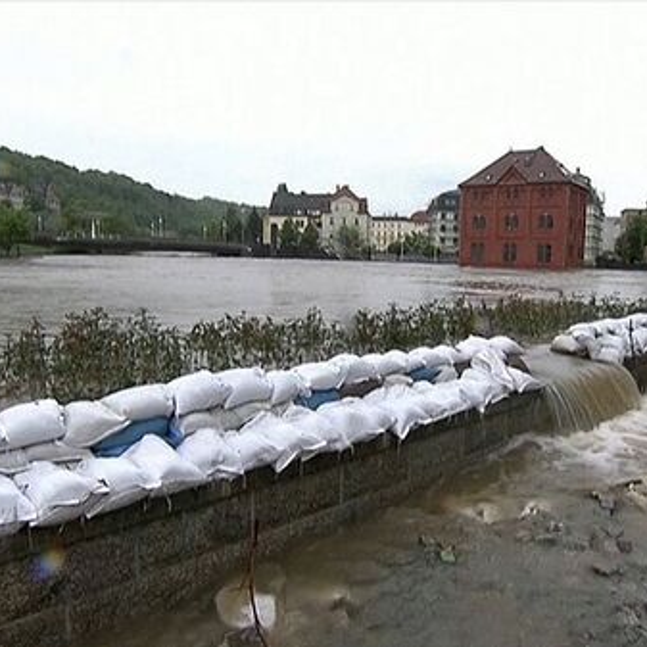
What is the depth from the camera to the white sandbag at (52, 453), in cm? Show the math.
Edge pixels: (23, 451), (90, 452)
Physical span across the line of sight: about 31.1 cm
Apparent span = sqrt((90 - 23)^2 + (452 - 451)^2) = 67 px
Focal length: about 690 px
Distance from the camera = focal length * physical span / apparent span = 690 * 31.1 / 67 = 320.3 cm
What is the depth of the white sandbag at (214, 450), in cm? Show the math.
Edge pixels: (200, 429), (234, 478)
Physical span across the line of sight: about 30.9 cm
Apparent span = sqrt((234 - 200)^2 + (478 - 429)^2) = 60 px
Distance from the camera = focal length * physical span / apparent span = 690 * 30.9 / 60 = 355.4 cm
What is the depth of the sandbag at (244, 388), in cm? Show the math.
Edge pixels: (223, 402), (271, 394)
Physical span across the line of sight: about 29.0 cm
Apparent span = sqrt((271 - 223)^2 + (402 - 394)^2) = 49 px
Distance from the camera = focal length * physical span / apparent span = 690 * 29.0 / 49 = 408.4 cm
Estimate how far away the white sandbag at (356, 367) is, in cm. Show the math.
Edge pixels: (330, 363), (373, 363)
Physical span across the line of sight: about 31.7 cm
Apparent span = 373 - 330 = 43 px
Distance from the camera = focal length * physical span / apparent span = 690 * 31.7 / 43 = 508.7 cm
